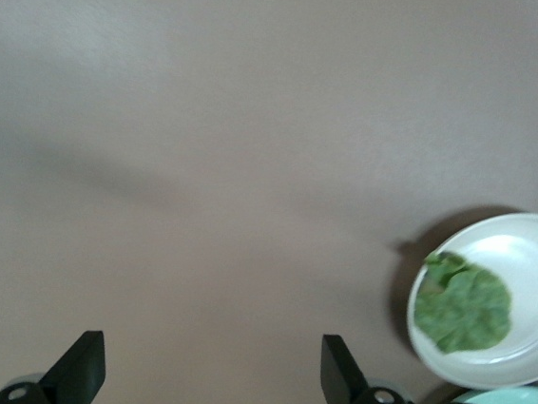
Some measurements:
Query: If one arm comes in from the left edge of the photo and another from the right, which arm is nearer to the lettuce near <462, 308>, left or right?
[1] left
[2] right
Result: [2]
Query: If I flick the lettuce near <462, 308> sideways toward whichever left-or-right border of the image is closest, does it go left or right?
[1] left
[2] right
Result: [2]
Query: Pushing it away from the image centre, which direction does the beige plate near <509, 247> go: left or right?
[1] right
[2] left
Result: [1]
